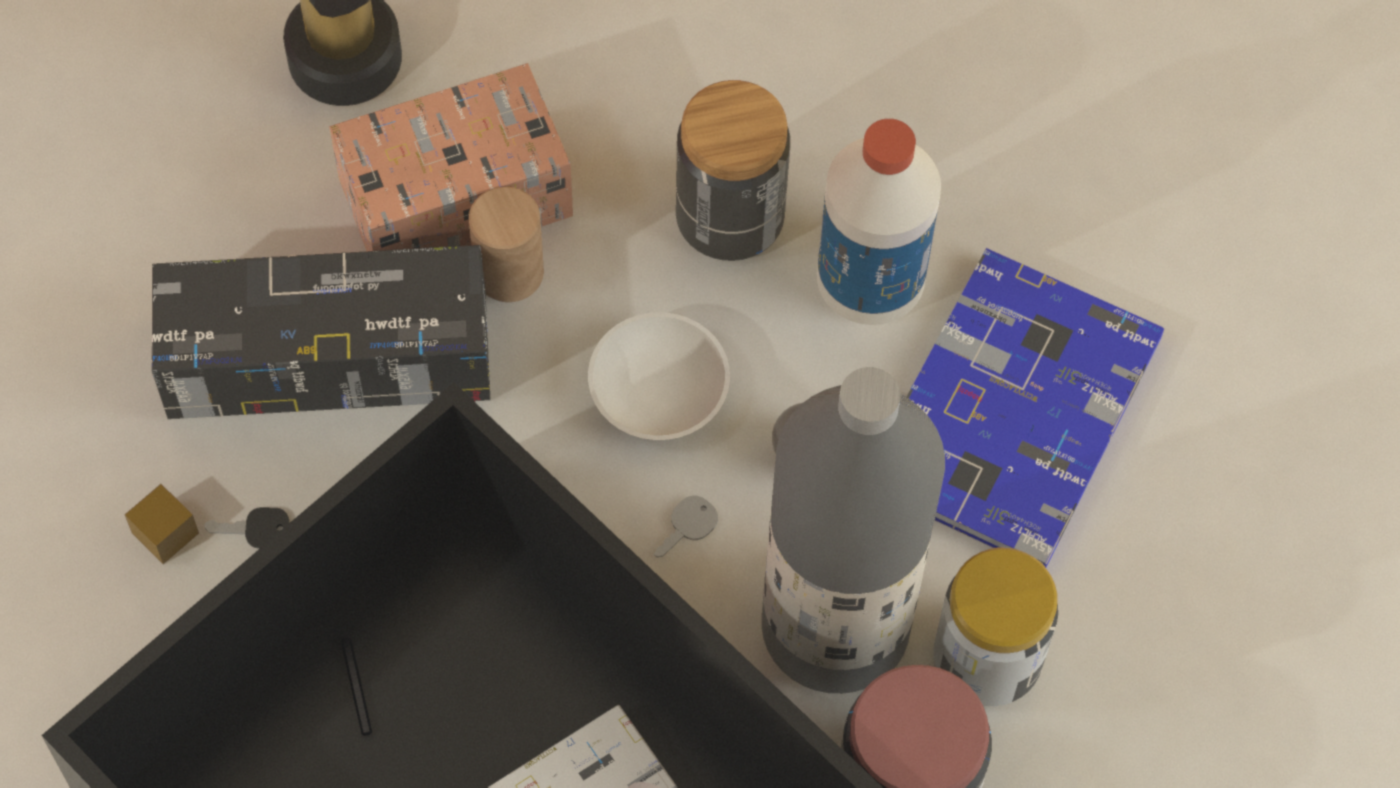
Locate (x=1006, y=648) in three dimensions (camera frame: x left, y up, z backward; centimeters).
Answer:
(-17.0, -14.1, -168.2)

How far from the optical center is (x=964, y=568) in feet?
5.566

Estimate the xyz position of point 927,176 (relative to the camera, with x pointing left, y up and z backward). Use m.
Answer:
(-0.132, 0.127, -1.769)

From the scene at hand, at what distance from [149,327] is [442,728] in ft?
1.053

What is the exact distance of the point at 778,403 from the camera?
1.848 m

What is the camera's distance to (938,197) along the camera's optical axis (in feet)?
5.833

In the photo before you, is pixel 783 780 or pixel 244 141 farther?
pixel 244 141

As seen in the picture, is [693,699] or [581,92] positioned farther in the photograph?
[581,92]

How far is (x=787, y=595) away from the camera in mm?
1670

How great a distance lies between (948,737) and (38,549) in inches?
21.90

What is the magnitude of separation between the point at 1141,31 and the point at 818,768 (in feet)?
1.922

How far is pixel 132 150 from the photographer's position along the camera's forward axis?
1.918 metres

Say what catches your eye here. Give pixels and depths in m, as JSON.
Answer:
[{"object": "key", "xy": [690, 522], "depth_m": 1.809}, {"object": "box", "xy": [319, 331], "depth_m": 1.789}]

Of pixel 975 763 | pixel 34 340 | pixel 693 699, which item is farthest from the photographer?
pixel 34 340

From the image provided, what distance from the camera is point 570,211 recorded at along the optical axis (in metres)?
1.894

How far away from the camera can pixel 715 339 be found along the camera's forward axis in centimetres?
184.3

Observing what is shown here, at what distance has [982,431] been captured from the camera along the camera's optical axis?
1.827 metres

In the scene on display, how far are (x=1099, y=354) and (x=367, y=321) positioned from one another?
444mm
